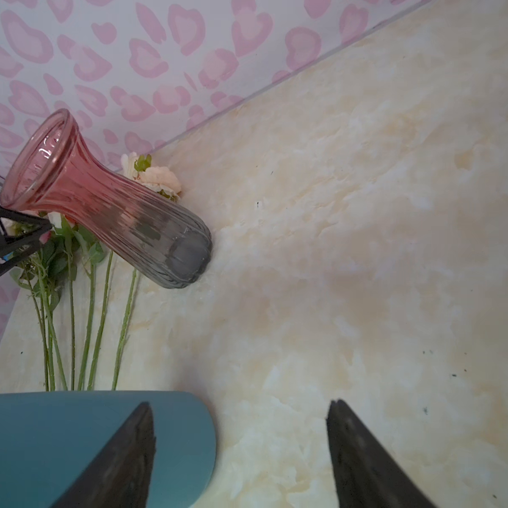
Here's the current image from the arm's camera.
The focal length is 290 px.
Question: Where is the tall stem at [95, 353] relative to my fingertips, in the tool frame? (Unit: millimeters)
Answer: Left: 217 millimeters / down: 237 millimeters / forward: 269 millimeters

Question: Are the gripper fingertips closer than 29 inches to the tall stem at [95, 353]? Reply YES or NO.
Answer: YES

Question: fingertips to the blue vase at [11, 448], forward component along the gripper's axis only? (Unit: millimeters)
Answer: 35 millimeters

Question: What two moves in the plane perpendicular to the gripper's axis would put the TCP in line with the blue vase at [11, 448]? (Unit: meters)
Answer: Left: 0.124 meters / down: 0.072 meters

